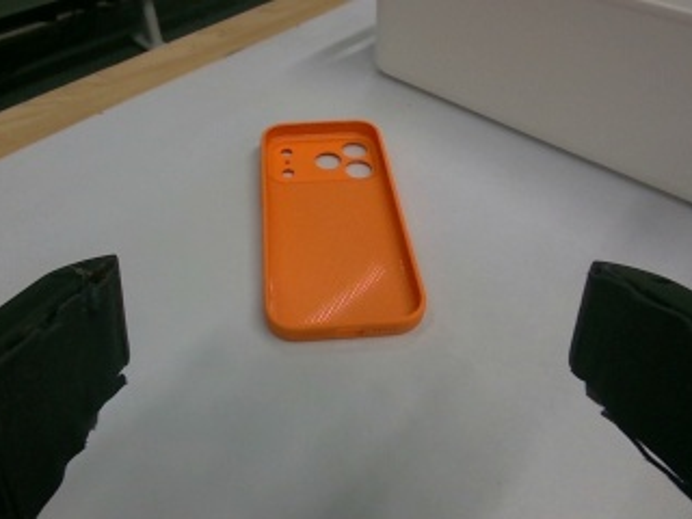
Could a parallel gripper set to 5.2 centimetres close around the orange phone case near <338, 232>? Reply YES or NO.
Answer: NO
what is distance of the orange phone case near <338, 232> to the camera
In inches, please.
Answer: 10.1 inches
